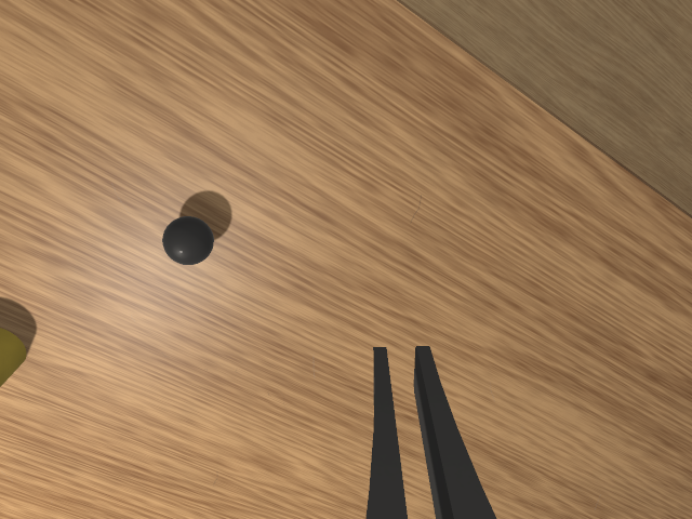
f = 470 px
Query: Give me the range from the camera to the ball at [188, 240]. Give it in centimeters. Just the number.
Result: 36.2
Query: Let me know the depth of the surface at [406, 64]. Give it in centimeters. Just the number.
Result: 33.7
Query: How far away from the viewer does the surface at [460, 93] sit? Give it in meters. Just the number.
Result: 0.346
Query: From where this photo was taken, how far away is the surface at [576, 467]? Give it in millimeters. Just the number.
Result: 537
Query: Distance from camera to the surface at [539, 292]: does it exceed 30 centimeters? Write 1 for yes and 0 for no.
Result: 1
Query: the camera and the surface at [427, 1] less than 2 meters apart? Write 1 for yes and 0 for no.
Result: 1
